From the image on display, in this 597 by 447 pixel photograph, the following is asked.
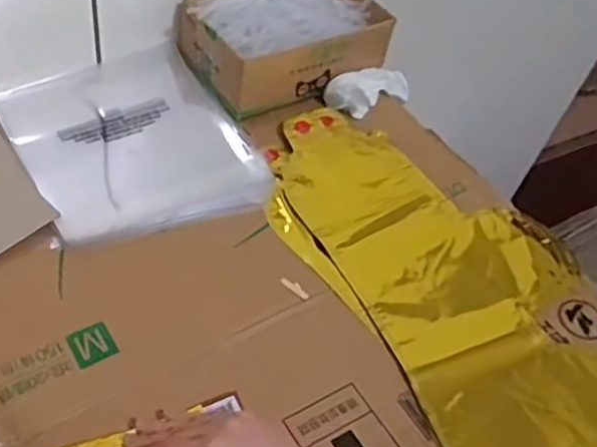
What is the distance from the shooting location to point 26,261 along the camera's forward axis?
0.57 m

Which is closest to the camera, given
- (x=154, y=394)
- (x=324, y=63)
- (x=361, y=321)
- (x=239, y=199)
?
(x=154, y=394)

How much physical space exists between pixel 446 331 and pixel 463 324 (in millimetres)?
18

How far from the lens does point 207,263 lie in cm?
60.2

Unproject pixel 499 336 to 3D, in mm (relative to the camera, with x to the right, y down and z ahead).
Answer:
(162, 94, 608)

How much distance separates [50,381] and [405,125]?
451 mm

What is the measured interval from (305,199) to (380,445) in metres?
0.24

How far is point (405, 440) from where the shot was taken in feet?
1.76

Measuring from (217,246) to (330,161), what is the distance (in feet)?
0.50

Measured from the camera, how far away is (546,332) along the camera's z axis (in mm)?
623

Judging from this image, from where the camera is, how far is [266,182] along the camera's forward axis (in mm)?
670

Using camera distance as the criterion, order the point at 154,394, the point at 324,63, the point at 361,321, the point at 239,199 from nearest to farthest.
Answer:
the point at 154,394 < the point at 361,321 < the point at 239,199 < the point at 324,63

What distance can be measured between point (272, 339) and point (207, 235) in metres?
0.12

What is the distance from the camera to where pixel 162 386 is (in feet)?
1.72

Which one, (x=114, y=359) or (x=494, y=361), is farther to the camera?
(x=494, y=361)

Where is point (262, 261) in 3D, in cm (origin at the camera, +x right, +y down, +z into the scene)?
(-3.3, 3.3, 61.5)

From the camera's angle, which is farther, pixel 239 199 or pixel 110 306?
pixel 239 199

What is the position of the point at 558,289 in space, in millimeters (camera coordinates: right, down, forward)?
(224, 59, 661)

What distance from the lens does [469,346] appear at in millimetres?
597

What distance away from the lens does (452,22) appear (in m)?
1.59

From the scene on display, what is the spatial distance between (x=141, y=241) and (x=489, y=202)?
1.110ft

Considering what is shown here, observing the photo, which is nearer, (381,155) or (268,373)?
(268,373)

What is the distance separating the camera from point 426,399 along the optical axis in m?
0.56
